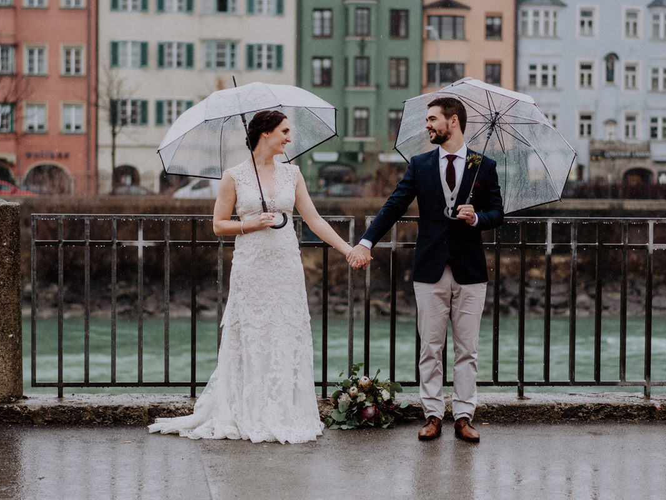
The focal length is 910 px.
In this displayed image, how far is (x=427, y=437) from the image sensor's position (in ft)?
16.4

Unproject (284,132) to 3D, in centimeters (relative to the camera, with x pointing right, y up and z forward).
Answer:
(-27, 66, 510)

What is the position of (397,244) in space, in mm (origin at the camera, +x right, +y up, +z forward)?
(403, 37, 5710)

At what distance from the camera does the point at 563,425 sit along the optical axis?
17.8ft

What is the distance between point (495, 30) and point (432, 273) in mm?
48008

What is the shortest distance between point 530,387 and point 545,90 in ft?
124

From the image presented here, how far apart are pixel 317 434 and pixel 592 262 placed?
33219 mm

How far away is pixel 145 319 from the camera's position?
1230 inches

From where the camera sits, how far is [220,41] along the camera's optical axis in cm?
4836

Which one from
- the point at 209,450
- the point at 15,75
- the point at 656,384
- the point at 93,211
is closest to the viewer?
the point at 209,450

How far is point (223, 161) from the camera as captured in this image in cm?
532

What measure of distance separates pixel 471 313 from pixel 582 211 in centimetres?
3442

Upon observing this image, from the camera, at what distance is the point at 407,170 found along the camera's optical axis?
17.1 ft

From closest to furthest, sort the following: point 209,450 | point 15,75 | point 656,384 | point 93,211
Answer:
point 209,450 < point 656,384 < point 93,211 < point 15,75

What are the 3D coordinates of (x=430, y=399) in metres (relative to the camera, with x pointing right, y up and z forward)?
(0.55, -0.84, 5.14)

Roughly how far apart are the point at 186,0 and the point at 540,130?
150 feet

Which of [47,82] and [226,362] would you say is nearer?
[226,362]

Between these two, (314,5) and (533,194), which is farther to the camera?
(314,5)

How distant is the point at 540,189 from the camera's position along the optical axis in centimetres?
525

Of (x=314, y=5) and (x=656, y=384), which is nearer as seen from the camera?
(x=656, y=384)

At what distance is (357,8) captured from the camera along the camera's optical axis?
49.0 metres

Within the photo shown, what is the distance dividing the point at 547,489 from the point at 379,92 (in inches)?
1810

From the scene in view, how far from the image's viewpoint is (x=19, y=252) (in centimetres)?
549
